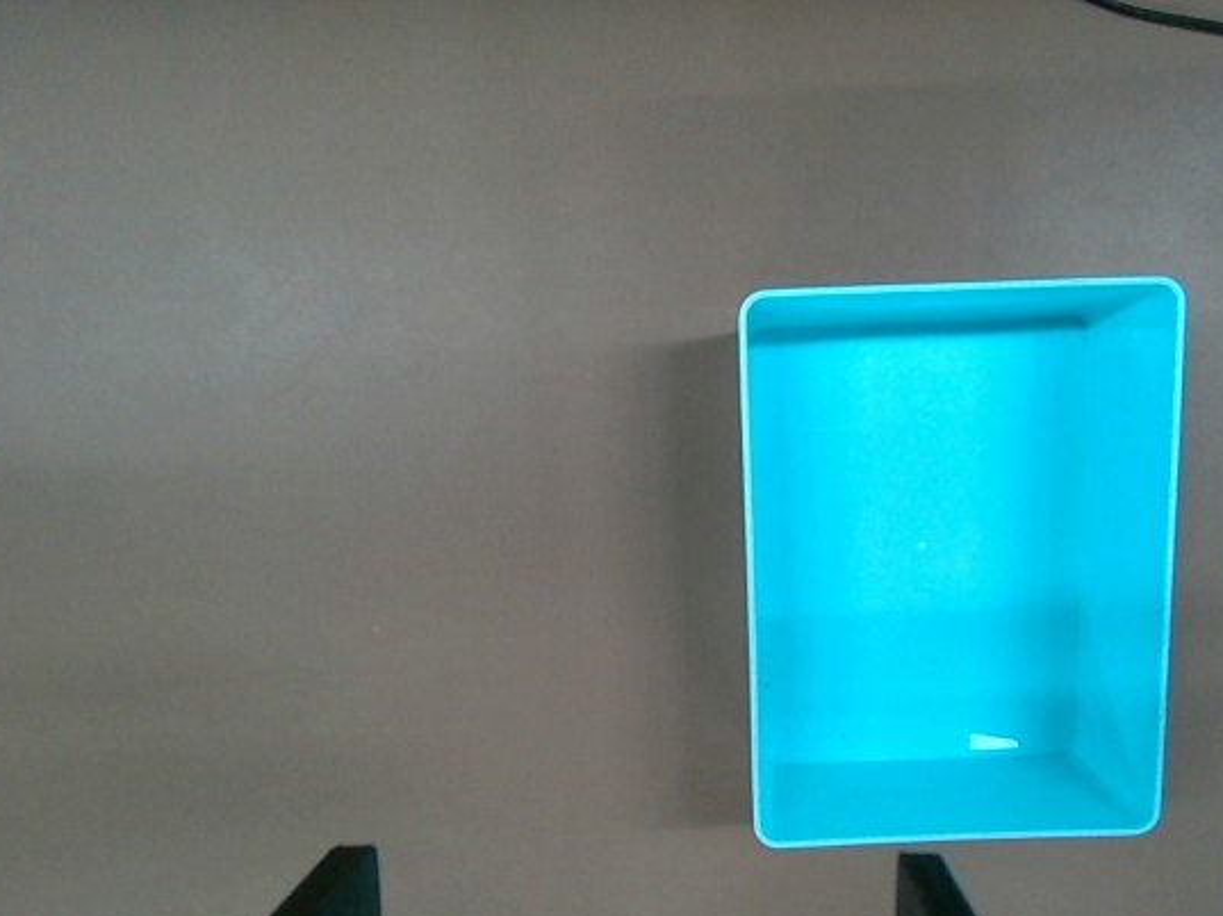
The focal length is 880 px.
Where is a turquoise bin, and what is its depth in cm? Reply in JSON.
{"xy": [964, 445], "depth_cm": 57.4}
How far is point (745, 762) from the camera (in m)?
0.606
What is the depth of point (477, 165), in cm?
55.5
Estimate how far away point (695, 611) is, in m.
0.593
